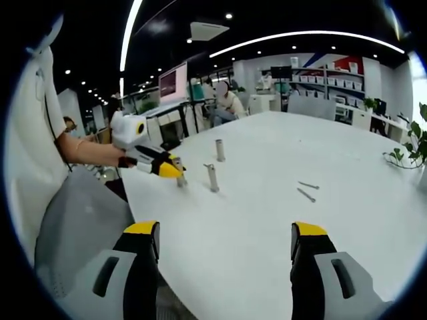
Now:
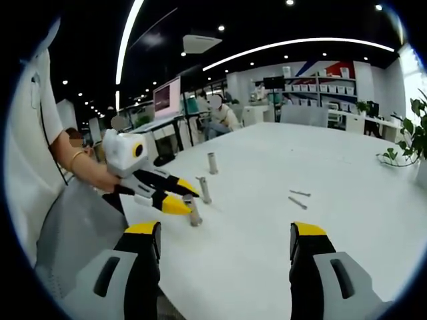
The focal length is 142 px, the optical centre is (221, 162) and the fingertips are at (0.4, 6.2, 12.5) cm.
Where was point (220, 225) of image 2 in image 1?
[226, 214]
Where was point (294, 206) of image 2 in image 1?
[302, 198]
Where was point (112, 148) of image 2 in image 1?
[119, 126]
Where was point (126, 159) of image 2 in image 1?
[130, 134]
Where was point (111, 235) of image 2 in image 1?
[114, 223]
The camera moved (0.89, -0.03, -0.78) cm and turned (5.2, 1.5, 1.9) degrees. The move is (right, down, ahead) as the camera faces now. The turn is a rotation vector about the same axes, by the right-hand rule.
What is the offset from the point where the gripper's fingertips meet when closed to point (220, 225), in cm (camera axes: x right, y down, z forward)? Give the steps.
Same point in image 1: (226, 214)
Lens distortion: small
Without the rotation = (226, 214) rotated by (-5.2, -1.5, -1.9) degrees = (224, 229)
Shift in x = 224 − 220 = 4 px, too small to triangulate
Estimated depth ≈ 24.4 cm
Right of the camera ≈ -0.1 cm
Down from the camera ≈ 11.7 cm
From the fingertips = (right, down, depth) − fingertips = (-0.1, 11.7, 24.4) − (0.4, 6.2, 12.5) = (-0.5, 5.5, 11.9) cm
Between the fingers? no
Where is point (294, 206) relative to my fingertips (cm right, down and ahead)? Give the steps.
Same point in image 1: (302, 198)
Lens distortion: too large to triangulate
Estimated depth ≈ 25.1 cm
Right of the camera ≈ 14.9 cm
Down from the camera ≈ 9.0 cm
From the fingertips = (right, down, depth) − fingertips = (14.9, 9.0, 25.1) − (0.4, 6.2, 12.5) = (14.5, 2.8, 12.6) cm
Between the fingers? no
